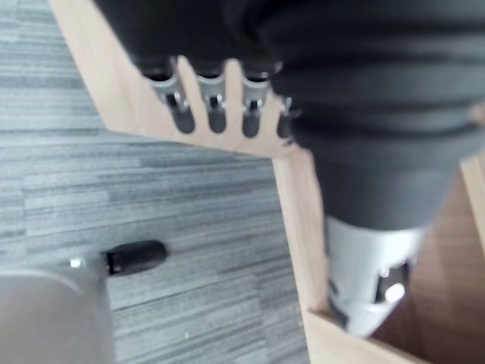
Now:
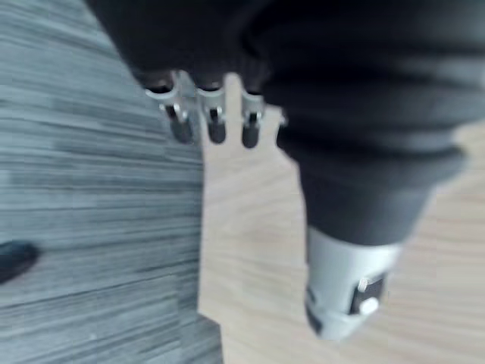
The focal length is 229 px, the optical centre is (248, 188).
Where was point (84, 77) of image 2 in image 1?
hidden
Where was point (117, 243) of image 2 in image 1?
[199, 247]
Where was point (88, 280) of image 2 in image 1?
[179, 282]
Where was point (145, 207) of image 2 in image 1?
[220, 211]
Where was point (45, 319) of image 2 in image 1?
[148, 318]
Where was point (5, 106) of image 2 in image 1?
[98, 132]
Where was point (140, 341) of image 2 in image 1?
[229, 340]
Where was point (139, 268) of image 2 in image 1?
[221, 270]
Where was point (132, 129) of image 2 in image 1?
hidden
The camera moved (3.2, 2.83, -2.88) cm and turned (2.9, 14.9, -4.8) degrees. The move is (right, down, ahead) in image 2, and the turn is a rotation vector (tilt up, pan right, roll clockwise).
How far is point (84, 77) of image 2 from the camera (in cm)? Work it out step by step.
Match in image 1: hidden, so can't triangulate
Depth by eye ≈ 56.2 cm
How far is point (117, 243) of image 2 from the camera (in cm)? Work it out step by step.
Match in image 1: (199, 247)
Lens distortion: small
Without the rotation = (199, 247) rotated by (-2.9, -14.9, 4.8) degrees = (124, 259)
Disparity in y = 259 − 243 = 16 px
Pixels from centre = 259 − 188 = 71 px
Depth = (focal length × move down − pixels from centre × move ahead) ÷ disparity = (229 × 2.83 − 71 × (-2.88)) ÷ 16 = (648.07 − (-204.48)) ÷ 16 = 852.55 ÷ 16 = 53.3 cm
